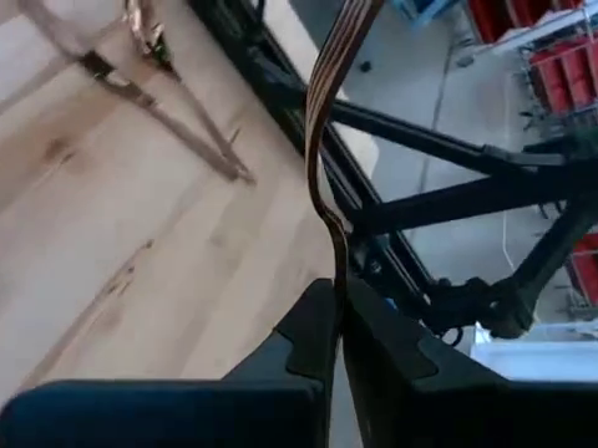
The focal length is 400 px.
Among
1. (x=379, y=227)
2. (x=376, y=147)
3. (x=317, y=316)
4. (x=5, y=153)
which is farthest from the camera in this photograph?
(x=376, y=147)

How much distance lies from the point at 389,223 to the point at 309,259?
148 millimetres

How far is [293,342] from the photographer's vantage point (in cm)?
6.9

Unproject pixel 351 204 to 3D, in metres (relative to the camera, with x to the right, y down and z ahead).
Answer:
(0.074, -0.027, 0.572)

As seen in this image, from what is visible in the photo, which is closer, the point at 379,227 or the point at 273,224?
the point at 273,224

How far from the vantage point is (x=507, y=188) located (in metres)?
0.472

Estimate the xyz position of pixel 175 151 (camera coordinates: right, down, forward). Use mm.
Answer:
(-113, -66, 366)

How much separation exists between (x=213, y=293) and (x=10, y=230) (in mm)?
167

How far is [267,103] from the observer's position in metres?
0.479

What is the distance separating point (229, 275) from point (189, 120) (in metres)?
0.154

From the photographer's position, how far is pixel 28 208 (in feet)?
0.871

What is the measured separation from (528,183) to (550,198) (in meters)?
0.028

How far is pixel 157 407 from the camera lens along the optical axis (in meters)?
0.034

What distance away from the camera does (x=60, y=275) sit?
0.273 m

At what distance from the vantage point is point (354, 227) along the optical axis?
59.1 cm

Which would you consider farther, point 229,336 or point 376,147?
point 376,147

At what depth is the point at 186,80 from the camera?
39.2cm
